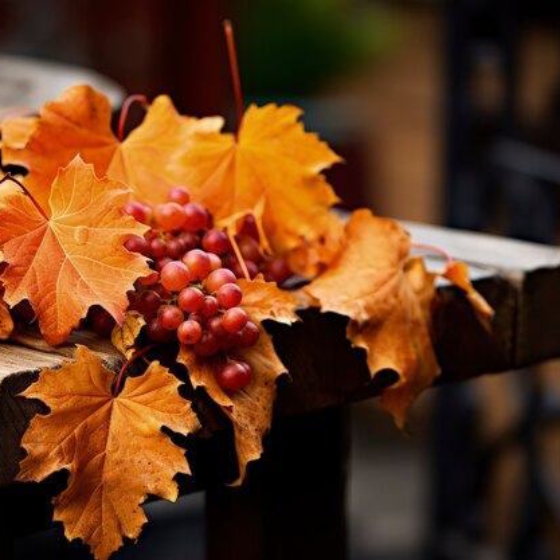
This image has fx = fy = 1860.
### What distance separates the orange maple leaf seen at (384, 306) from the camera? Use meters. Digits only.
1.049

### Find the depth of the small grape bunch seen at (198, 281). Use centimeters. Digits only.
99.7

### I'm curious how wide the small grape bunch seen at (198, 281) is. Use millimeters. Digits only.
84

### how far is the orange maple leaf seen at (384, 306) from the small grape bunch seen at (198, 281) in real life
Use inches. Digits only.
4.7

